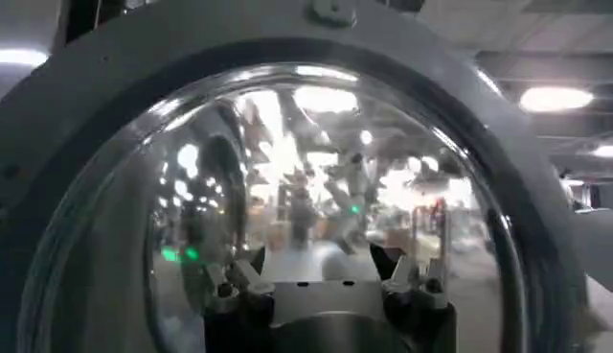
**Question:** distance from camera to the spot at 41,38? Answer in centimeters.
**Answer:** 29.9 cm

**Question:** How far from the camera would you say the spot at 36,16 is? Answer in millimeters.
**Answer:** 296 mm

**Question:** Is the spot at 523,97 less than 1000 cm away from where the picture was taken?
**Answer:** Yes

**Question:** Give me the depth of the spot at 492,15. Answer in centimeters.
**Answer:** 418.3 cm

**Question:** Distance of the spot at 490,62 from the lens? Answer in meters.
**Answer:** 5.586 m

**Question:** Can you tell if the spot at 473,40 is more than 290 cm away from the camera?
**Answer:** Yes

